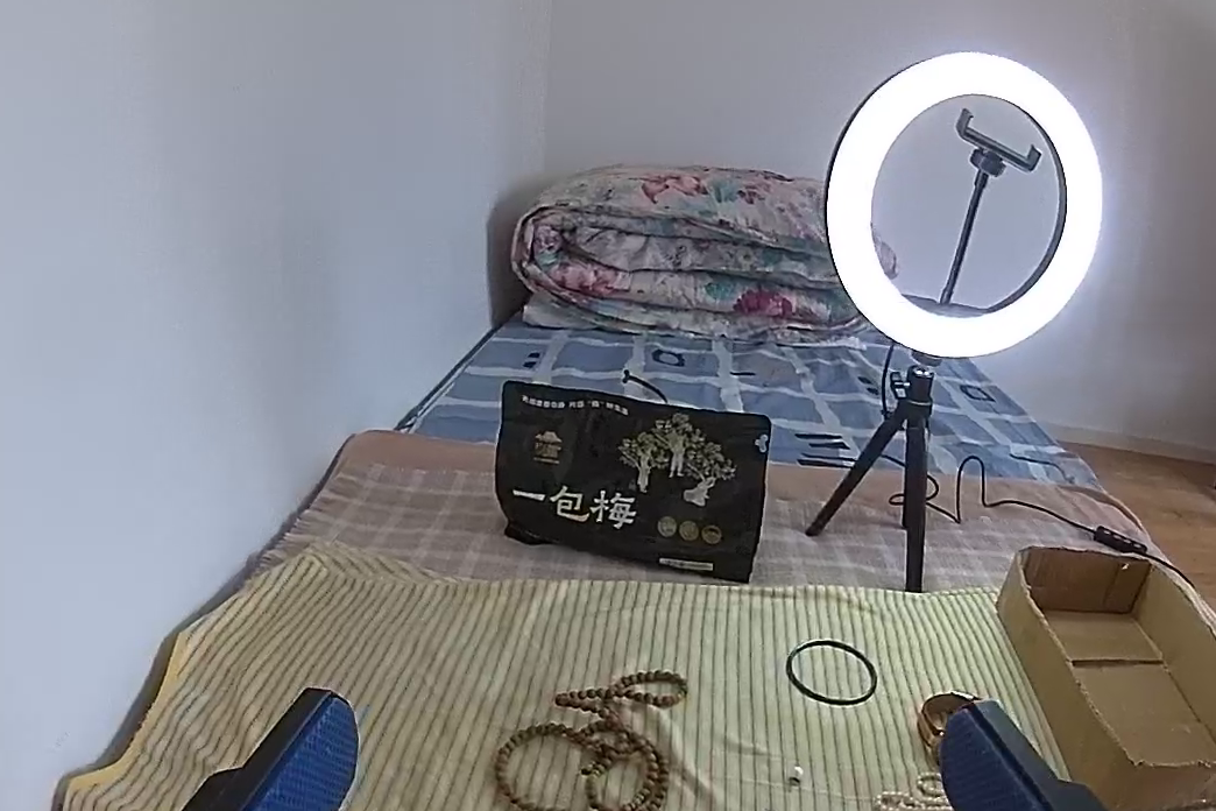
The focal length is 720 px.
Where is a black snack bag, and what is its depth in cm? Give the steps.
Location: (609, 474)
Edges: (496, 461), (763, 501)
Apparent size = √((763 - 496)² + (501 - 461)²) = 270 px
Physical size ≈ 23.6 cm
Depth = focal length × physical size / apparent size = 720 × 23.6 / 270 = 62.9 cm
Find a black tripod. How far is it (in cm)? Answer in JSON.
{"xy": [913, 411], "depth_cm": 60.0}
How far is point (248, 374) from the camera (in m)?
0.55
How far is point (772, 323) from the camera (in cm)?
136.8
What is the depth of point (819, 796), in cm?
40.5
